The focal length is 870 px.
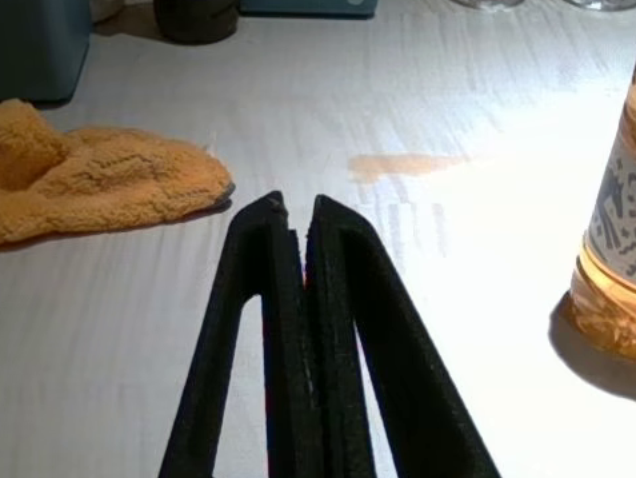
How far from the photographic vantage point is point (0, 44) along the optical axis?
1.713ft

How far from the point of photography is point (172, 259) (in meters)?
0.436

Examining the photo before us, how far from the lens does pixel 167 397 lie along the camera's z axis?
1.203ft

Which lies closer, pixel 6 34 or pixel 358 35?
pixel 6 34

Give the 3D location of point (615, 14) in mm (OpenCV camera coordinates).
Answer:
(226, -173, 703)

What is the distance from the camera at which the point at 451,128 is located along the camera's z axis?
553 millimetres

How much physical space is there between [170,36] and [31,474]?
39.6 centimetres

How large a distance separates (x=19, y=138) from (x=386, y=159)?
211 millimetres

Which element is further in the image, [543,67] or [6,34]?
[543,67]

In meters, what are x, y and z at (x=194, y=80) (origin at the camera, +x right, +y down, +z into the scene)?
(-0.086, -0.108, 0.592)

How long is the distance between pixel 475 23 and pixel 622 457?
415mm

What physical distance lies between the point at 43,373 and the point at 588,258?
24.3cm

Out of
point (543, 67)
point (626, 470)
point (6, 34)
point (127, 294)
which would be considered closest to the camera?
point (626, 470)

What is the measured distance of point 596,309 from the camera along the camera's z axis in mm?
391

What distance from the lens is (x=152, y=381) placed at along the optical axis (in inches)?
14.67

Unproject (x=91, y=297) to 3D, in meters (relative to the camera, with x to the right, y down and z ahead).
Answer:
(-0.111, 0.028, 0.412)

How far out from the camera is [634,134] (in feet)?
1.142

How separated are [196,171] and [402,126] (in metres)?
0.150

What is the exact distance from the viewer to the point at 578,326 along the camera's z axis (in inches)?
16.15

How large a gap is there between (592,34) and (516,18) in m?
0.057

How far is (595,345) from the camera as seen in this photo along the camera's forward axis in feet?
1.313

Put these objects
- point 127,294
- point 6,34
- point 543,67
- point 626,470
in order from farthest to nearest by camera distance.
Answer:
1. point 543,67
2. point 6,34
3. point 127,294
4. point 626,470
